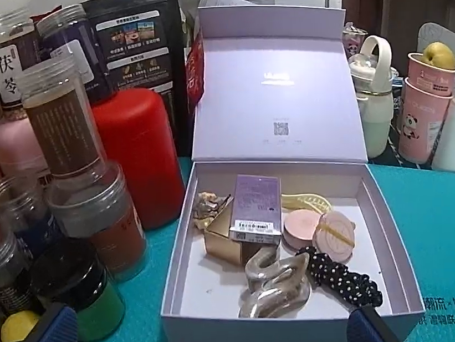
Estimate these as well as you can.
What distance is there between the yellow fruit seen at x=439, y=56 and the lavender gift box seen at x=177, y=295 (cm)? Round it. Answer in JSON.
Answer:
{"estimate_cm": 48}
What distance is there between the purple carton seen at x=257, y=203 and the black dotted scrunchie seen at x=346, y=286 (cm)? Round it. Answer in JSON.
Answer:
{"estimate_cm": 12}
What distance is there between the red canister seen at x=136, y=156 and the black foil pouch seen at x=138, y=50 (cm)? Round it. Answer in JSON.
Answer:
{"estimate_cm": 16}
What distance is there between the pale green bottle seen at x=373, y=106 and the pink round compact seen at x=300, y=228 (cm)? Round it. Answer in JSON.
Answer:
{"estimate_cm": 24}
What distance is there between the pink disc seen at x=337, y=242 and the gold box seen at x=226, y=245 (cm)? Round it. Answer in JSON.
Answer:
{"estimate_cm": 12}
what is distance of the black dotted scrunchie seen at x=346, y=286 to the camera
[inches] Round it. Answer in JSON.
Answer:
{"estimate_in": 12}
